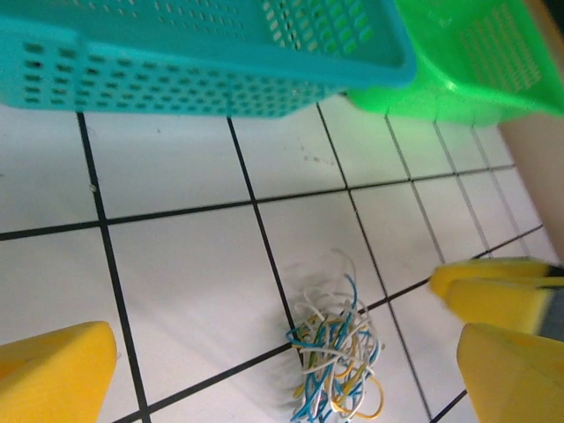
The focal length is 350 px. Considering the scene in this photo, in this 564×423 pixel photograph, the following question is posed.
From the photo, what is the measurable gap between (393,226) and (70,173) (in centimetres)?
26.4

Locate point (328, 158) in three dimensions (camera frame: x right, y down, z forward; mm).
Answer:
(42, -49, 309)

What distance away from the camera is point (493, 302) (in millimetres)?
150

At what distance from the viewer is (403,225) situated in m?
0.337

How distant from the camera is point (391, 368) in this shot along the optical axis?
27.0 centimetres

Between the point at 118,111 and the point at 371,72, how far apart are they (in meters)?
0.149

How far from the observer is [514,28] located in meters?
0.497

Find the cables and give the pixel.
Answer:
(339, 361)

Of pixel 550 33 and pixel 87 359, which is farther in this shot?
pixel 550 33

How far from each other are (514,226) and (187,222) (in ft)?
1.502

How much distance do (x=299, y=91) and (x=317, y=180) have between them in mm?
90

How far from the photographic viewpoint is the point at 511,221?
473 mm

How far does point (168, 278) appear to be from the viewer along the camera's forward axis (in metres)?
0.200

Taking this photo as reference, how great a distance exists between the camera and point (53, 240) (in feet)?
0.574

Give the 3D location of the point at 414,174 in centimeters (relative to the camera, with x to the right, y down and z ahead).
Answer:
(14.6, -4.3, 37.7)

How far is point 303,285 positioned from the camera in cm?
25.0

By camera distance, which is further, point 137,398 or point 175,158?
point 175,158

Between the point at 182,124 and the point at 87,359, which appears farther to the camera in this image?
the point at 182,124
